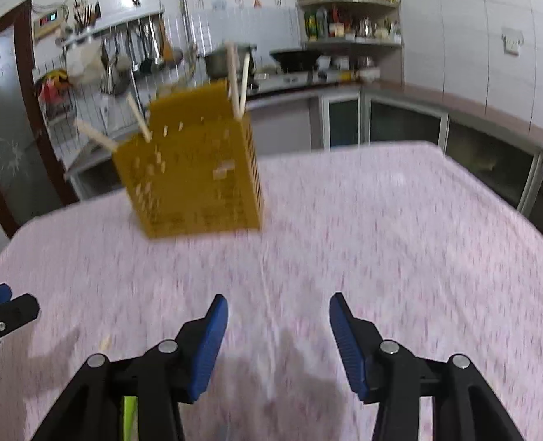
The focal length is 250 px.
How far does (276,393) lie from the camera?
5.57 inches

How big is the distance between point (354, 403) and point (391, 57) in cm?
206.2

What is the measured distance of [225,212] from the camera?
27.9 centimetres

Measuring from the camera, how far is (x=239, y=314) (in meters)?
0.20

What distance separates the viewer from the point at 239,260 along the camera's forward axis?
10.02 inches

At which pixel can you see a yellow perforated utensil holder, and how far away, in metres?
(193, 171), 0.251 metres

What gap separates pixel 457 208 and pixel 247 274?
10.86 inches

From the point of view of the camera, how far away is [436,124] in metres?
0.96

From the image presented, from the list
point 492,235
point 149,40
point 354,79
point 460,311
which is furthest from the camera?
point 354,79

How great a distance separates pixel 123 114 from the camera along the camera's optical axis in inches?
45.68

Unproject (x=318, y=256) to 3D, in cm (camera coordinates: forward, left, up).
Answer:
(24.3, -4.6, -3.5)

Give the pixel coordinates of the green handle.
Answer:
[129, 419]

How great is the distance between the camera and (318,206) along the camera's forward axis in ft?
1.02

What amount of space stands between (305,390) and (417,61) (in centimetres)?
196.9

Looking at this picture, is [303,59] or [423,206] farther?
[303,59]

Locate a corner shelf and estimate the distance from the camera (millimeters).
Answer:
[353,23], 1349 millimeters

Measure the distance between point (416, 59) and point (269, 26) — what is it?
104.5 cm

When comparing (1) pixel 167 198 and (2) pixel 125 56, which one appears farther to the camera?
(2) pixel 125 56

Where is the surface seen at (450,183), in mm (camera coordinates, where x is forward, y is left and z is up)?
(317, -274, 61)

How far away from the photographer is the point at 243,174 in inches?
9.99
